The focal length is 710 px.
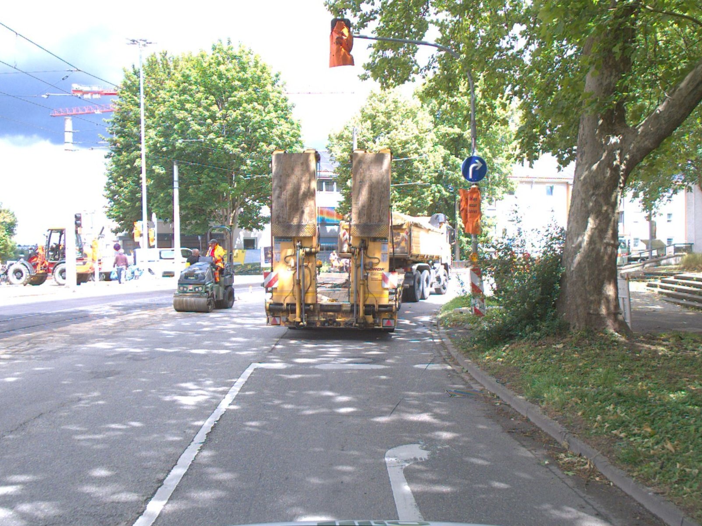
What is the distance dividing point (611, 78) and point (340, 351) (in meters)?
5.94

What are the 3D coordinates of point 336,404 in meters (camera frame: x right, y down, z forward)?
(-0.16, 1.45, 7.62)

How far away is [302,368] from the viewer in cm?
1015

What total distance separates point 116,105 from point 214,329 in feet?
135

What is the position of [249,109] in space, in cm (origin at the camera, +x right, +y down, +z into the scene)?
(-612, -885, 4273)

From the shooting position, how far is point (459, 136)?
6273 cm

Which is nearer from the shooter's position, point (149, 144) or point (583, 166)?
point (583, 166)

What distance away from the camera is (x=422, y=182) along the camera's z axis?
5593 cm

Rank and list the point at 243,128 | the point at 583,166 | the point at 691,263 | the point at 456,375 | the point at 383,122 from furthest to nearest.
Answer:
the point at 383,122
the point at 243,128
the point at 691,263
the point at 583,166
the point at 456,375

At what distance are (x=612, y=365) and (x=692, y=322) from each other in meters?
7.38

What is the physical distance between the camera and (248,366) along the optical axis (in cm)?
1024

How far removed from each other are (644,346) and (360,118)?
48.1m

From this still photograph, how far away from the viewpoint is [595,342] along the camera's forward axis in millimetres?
9614

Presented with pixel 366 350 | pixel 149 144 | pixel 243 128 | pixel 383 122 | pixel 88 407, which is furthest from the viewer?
pixel 383 122

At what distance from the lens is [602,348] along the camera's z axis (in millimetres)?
9411

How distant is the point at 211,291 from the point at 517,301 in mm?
11011

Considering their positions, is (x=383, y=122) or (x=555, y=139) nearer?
(x=555, y=139)

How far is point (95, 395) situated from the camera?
805 centimetres

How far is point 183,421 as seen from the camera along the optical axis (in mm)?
6822

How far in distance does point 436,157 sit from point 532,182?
66.3 ft

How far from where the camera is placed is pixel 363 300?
13053 mm

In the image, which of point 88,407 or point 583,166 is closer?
point 88,407

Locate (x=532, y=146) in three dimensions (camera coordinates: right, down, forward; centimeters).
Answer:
(361, -221, 1415)
